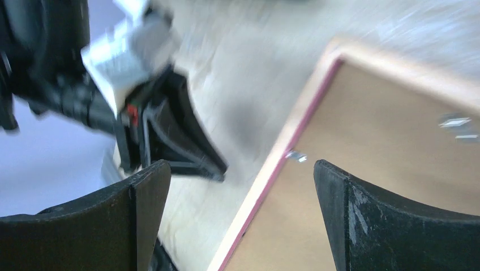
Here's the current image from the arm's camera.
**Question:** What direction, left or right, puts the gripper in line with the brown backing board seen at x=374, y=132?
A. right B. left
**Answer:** A.

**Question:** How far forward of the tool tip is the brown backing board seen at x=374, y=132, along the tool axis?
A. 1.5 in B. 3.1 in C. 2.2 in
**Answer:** C.

